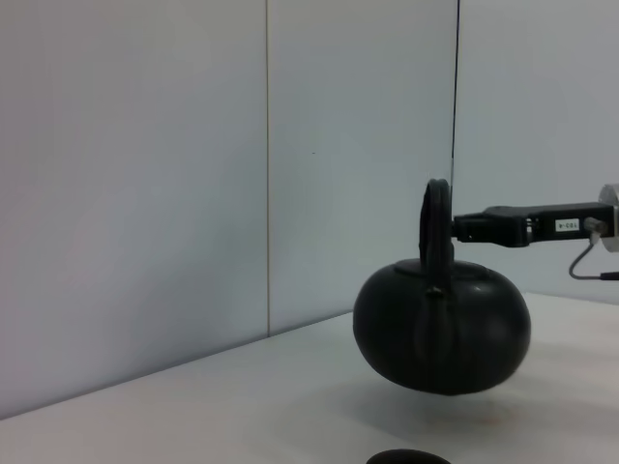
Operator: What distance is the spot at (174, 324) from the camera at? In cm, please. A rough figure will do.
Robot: 59
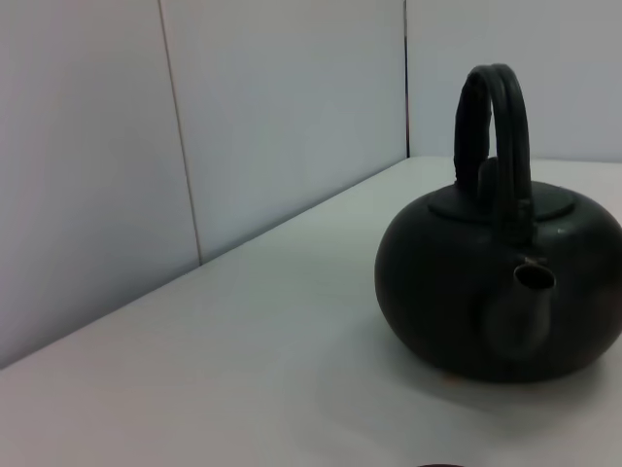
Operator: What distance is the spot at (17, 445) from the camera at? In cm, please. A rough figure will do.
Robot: 30
